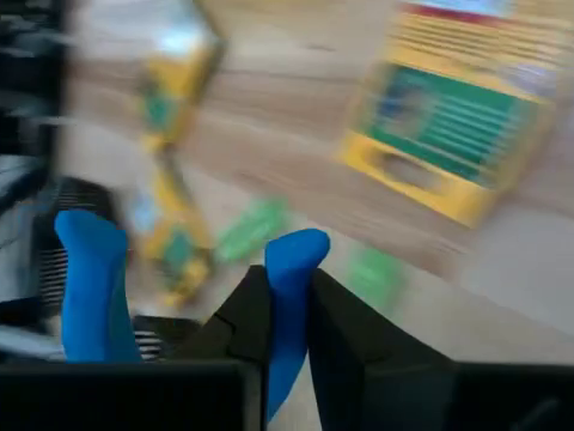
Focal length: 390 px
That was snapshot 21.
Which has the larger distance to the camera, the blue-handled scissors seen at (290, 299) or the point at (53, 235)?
point at (53, 235)
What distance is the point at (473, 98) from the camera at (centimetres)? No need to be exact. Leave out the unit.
16
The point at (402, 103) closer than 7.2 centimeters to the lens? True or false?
False.
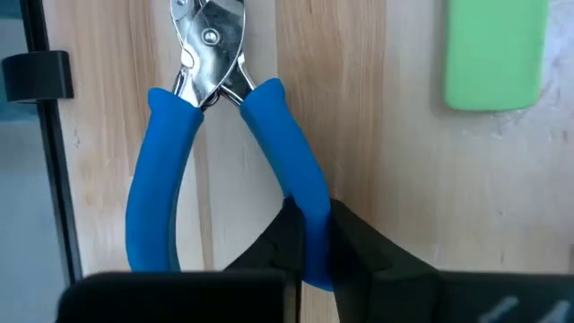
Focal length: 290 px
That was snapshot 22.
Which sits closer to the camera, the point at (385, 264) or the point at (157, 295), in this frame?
point at (157, 295)
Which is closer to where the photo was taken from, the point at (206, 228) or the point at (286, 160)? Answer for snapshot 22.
point at (286, 160)
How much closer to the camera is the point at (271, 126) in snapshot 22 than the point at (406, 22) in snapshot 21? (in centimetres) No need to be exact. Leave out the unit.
9
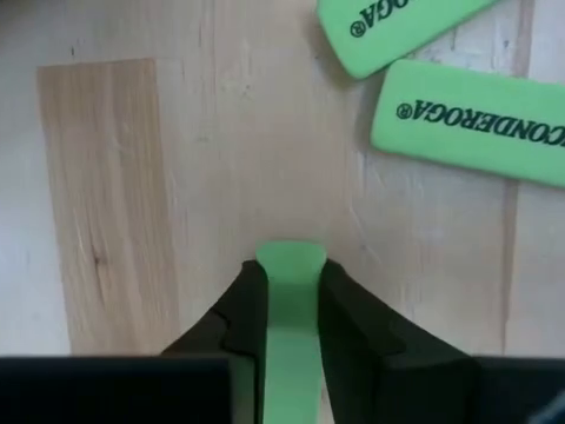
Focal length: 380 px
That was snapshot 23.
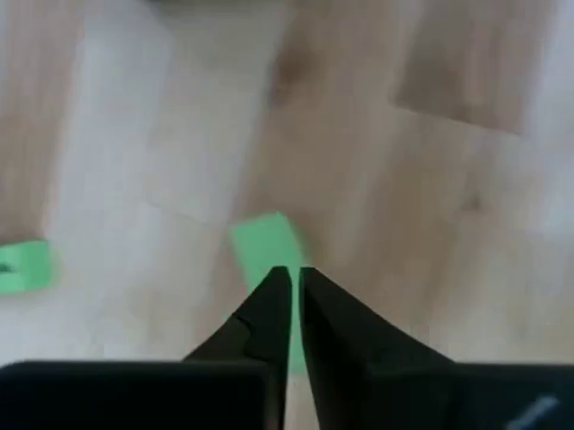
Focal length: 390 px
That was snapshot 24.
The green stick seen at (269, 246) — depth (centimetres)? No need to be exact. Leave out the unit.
14
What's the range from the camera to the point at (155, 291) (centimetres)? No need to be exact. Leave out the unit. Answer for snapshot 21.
35
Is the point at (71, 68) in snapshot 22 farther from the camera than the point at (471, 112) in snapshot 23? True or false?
True.
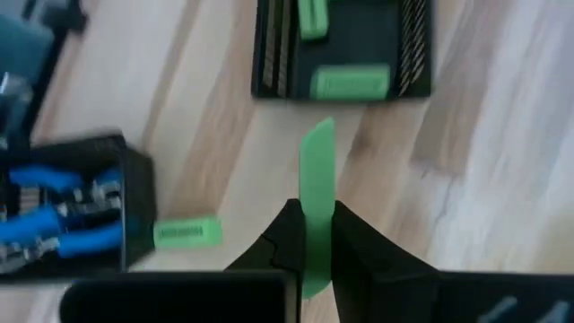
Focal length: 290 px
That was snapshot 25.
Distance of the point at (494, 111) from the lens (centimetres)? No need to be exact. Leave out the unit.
20
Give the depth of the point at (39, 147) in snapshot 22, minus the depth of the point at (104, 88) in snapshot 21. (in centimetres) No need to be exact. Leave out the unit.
-29
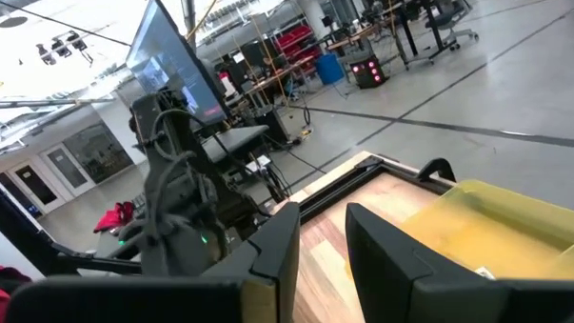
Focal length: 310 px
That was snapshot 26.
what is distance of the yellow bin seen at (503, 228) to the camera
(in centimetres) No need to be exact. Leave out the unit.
45
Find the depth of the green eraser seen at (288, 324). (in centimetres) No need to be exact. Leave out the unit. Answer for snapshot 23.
9
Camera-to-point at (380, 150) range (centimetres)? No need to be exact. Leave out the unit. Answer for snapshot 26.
297
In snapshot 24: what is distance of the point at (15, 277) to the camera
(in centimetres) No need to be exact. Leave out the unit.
16
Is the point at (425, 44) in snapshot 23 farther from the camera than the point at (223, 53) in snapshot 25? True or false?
False.
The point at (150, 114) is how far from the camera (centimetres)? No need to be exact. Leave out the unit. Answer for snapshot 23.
8
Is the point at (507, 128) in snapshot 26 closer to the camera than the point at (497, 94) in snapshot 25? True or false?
False.
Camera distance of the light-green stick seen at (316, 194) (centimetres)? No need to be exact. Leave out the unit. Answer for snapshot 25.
10
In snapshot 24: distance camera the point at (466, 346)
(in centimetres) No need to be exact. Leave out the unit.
13
